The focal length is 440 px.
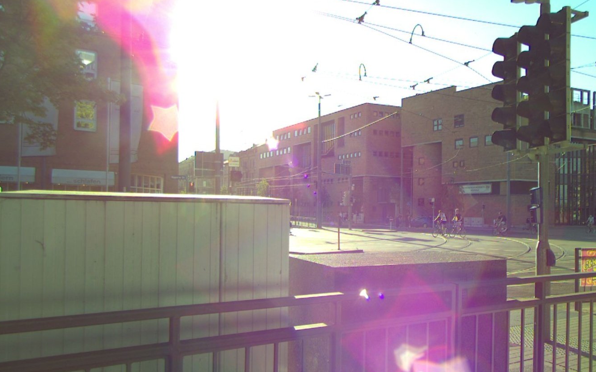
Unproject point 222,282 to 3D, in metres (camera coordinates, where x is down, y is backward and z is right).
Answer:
(1.98, -9.45, -1.58)

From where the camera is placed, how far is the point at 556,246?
64.6ft

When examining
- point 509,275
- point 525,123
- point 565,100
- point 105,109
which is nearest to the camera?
point 565,100

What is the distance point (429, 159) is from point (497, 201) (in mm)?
14163

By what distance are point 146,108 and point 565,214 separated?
60.3 m

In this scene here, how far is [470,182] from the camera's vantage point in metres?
65.5

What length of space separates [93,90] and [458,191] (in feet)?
183

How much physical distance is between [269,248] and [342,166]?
27476mm

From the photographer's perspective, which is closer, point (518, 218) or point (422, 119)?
point (518, 218)

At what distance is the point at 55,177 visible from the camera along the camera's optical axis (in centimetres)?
2508

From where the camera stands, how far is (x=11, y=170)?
24.2 m

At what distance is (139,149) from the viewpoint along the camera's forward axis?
27.4 m

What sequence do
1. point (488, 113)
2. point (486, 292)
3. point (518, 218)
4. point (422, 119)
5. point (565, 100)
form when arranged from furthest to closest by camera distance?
point (422, 119) > point (518, 218) > point (486, 292) > point (488, 113) > point (565, 100)

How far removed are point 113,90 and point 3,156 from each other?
14.6m

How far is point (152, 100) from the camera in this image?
27.8m

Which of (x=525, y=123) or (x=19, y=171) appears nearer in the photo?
(x=525, y=123)

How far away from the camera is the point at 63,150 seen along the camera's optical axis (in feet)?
84.3

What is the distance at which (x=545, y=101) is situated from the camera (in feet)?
15.2

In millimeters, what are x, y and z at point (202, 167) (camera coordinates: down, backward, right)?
(-1275, -32934, -6966)

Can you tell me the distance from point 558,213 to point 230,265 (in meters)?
64.4

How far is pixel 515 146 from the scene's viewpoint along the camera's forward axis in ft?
16.9

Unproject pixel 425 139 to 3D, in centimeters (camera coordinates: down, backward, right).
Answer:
(-744, -7261, 2112)

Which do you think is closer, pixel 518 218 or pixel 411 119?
pixel 518 218
